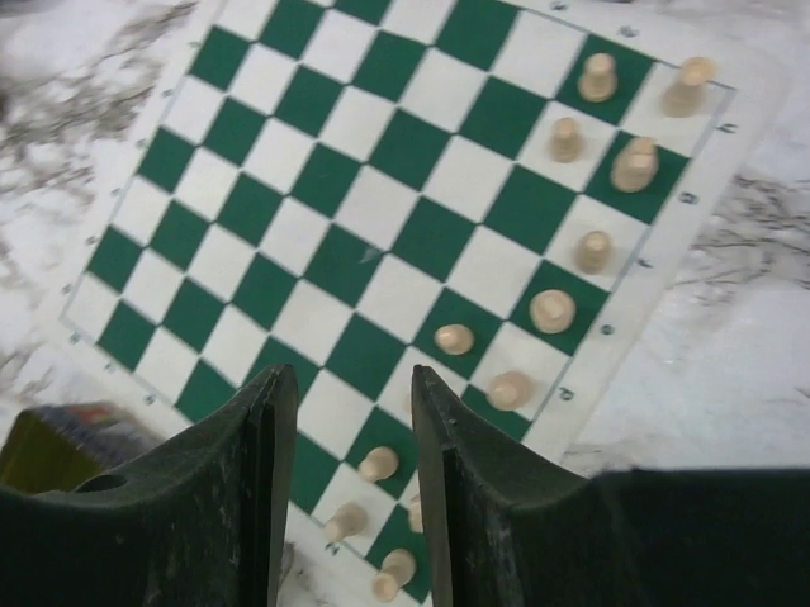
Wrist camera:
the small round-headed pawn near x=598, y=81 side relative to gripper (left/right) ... right
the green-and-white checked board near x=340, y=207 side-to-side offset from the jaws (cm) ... left 1.2
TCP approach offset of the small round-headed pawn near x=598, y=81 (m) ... 0.169
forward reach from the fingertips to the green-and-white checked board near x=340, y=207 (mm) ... 165
